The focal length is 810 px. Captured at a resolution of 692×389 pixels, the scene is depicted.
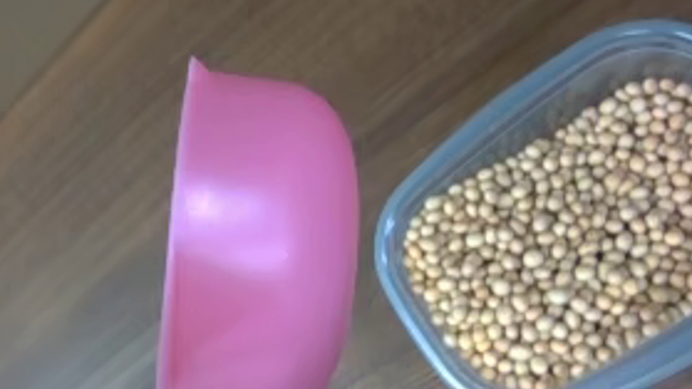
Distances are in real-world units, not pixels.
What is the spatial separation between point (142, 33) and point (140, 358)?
0.746ft

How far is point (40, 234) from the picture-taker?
57.0 cm

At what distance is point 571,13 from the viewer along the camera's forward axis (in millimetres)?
429

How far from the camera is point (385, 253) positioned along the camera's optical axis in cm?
36.8

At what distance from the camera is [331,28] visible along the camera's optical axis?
0.488 meters

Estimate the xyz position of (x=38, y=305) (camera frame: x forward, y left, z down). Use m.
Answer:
(0.559, 0.225, 0.083)

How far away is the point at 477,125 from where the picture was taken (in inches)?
14.29

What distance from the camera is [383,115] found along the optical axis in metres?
0.464

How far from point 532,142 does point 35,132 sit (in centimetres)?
38.2

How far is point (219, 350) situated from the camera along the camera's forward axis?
0.313 ft

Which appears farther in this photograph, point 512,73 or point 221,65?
point 221,65

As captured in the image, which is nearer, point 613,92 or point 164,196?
point 613,92

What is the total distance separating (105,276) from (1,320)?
4.43 inches

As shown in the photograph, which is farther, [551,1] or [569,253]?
[551,1]

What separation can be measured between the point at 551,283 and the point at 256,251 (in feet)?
0.904

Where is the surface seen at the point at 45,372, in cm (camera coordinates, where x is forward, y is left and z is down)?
(54.5, 21.3, 12.9)

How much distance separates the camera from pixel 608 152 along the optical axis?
1.231 feet
